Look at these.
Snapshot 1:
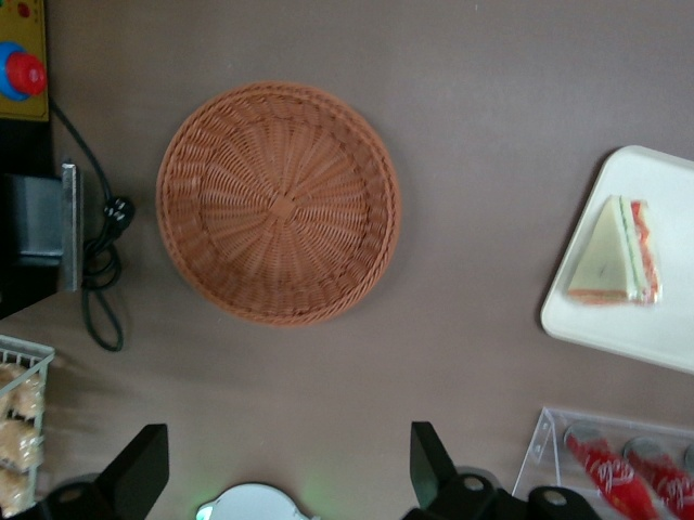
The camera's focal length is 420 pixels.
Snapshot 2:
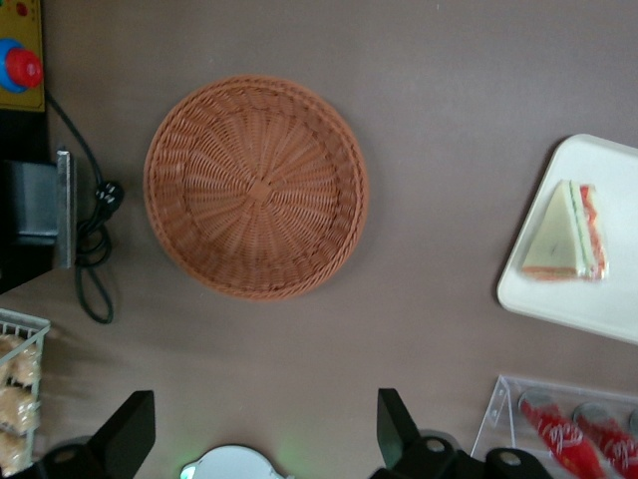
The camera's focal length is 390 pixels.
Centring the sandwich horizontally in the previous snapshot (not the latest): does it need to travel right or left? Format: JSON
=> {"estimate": "left"}
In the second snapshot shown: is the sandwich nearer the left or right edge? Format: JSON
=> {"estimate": "right"}
